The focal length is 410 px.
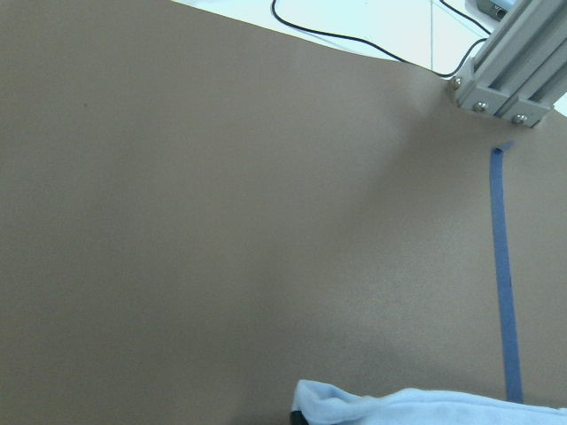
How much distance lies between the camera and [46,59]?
26.5 centimetres

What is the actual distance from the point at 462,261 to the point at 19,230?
251mm

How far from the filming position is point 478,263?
0.257m

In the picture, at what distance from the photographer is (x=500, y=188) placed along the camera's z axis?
29.0 centimetres

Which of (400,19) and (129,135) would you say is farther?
(400,19)

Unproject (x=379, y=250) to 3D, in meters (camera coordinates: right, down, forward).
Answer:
(0.057, 0.021, 0.248)

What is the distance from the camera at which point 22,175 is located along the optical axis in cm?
22.5

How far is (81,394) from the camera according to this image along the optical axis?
182mm

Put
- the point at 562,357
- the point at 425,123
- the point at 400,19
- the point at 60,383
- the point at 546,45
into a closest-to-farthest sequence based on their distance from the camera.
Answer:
the point at 60,383, the point at 562,357, the point at 546,45, the point at 425,123, the point at 400,19

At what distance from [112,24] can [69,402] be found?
24.5cm

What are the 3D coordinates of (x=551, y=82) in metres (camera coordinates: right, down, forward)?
(0.187, -0.092, 0.286)

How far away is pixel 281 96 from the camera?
0.951 feet

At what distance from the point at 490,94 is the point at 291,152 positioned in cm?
15.6

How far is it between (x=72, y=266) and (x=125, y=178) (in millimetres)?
58

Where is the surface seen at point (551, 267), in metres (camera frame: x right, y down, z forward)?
(0.174, 0.034, 0.267)

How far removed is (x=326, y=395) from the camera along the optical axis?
0.201 m

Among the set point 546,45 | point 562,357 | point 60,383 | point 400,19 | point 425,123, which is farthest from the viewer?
point 400,19

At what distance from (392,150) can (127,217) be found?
178mm

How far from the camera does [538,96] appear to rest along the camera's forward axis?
29.8 cm

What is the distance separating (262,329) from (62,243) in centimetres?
11.2

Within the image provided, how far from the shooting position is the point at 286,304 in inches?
8.69

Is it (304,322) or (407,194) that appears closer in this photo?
(304,322)

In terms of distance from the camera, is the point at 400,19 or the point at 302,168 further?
the point at 400,19
